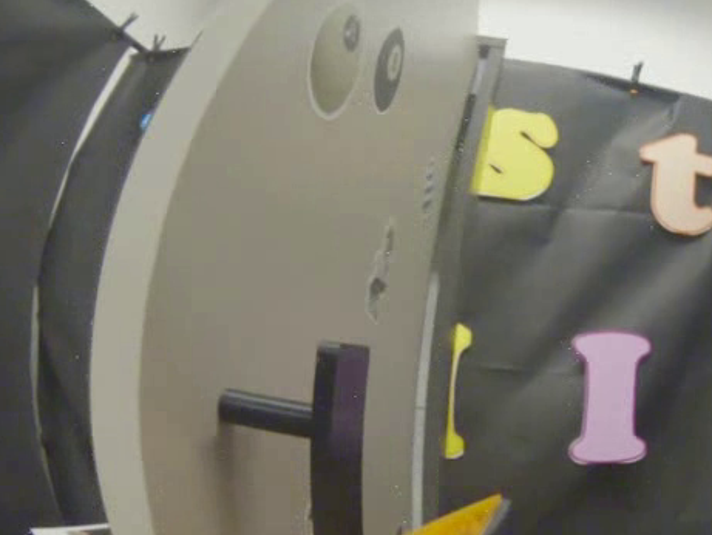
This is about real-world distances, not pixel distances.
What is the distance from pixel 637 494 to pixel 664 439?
0.478 ft

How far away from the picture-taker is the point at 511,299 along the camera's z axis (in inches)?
37.79

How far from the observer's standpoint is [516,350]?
93.3cm

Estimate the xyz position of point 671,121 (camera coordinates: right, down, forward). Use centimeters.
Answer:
(69.2, -42.3, 98.0)

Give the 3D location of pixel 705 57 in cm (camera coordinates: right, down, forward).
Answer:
(87.6, -72.7, 106.8)

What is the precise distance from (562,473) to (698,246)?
0.63 m

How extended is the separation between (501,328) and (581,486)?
40.1 centimetres

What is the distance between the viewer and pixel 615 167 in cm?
98.1

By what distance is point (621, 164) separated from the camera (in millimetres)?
979

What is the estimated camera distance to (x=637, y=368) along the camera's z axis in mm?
864

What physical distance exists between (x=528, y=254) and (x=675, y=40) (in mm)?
902

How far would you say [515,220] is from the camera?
3.272ft

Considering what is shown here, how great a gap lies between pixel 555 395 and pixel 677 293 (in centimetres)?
35.4

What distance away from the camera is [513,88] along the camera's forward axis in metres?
1.09

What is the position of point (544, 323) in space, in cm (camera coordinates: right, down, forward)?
(36.4, 12.6, 92.8)

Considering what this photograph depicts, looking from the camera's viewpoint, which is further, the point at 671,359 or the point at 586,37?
the point at 586,37

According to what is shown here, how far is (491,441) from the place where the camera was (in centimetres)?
89.9

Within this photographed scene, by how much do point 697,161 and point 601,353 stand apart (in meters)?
0.57

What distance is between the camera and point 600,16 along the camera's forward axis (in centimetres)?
122.2

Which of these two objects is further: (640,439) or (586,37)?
(586,37)
